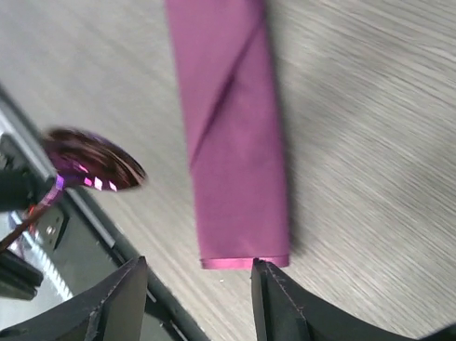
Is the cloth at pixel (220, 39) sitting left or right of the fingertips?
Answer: Right
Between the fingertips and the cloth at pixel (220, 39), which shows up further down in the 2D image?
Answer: The fingertips
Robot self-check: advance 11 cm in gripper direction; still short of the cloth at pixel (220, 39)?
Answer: Yes
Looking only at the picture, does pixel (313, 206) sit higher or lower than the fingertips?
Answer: Higher
